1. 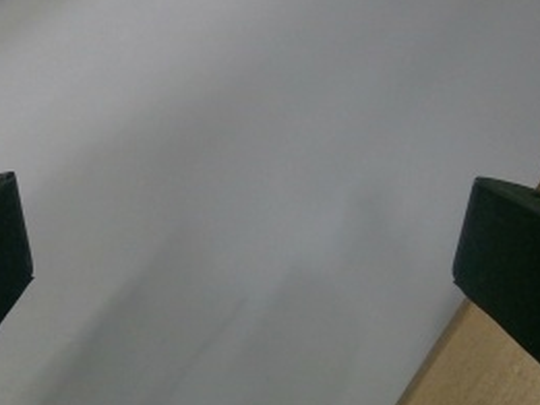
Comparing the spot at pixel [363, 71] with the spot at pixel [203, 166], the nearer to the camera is the spot at pixel [203, 166].
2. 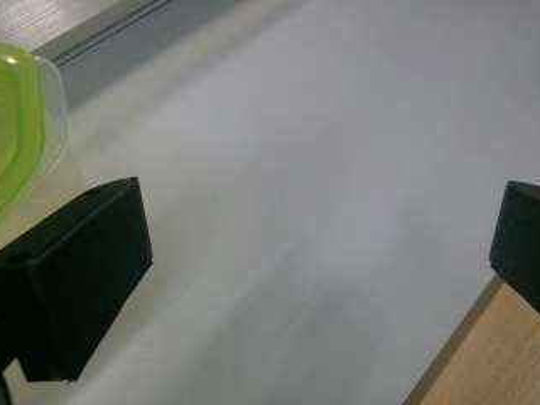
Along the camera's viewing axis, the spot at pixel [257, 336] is 13.0cm out.
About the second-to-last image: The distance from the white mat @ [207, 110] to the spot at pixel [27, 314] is 8.7cm.
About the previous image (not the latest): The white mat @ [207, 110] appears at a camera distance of 15.6cm.
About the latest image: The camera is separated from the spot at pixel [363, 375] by 11.8cm.
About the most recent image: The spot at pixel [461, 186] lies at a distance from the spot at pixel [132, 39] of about 20.7cm.
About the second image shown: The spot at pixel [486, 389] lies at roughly 12.3cm from the camera.
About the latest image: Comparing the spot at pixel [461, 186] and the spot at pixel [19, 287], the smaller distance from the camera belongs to the spot at pixel [19, 287].
